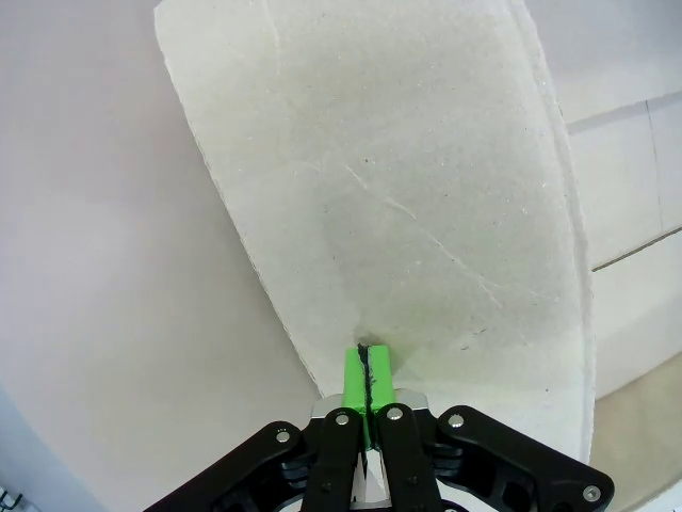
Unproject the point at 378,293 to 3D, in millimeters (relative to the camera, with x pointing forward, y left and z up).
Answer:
(142, -15, -12)

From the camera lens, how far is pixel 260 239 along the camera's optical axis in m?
0.149

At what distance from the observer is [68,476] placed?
317 millimetres

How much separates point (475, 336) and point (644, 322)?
197 millimetres

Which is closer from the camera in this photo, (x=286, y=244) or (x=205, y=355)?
(x=286, y=244)

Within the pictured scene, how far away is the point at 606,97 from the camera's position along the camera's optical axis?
170mm

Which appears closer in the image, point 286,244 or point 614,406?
point 286,244

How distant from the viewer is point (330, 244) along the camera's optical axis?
5.49 inches

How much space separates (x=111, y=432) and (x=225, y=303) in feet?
0.626

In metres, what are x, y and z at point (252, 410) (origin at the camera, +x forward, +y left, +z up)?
(0.252, 0.061, -0.105)

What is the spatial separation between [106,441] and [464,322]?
0.329 metres

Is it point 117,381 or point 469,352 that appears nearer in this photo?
point 469,352

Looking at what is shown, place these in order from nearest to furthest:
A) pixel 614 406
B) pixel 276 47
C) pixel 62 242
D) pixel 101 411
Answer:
pixel 276 47, pixel 62 242, pixel 614 406, pixel 101 411

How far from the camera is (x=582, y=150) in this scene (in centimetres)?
18.2

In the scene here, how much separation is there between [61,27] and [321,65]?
0.626 ft

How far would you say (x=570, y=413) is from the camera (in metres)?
0.138

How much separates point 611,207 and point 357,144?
0.176 m

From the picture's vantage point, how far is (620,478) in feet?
0.596

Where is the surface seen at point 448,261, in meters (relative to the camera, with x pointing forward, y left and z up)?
(0.128, -0.037, 0.000)

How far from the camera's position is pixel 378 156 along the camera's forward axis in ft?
0.394

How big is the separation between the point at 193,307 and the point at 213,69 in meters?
0.147

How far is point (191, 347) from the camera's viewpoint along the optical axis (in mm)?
235

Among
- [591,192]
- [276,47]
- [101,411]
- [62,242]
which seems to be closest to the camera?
[276,47]
